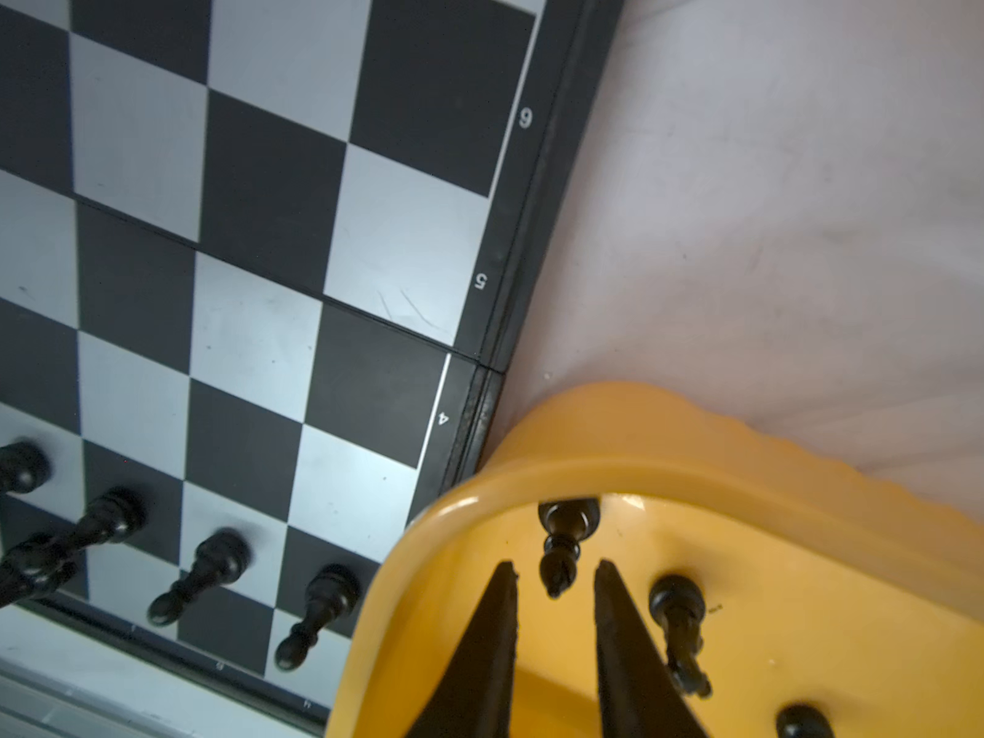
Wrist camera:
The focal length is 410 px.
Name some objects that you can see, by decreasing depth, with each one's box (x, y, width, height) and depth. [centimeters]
black chess piece: [649, 574, 63, 125]; 13.0 cm
black chess piece: [148, 529, 104, 97]; 13.0 cm
black chess piece: [275, 565, 85, 106]; 12.9 cm
black chess piece: [538, 498, 62, 102]; 12.2 cm

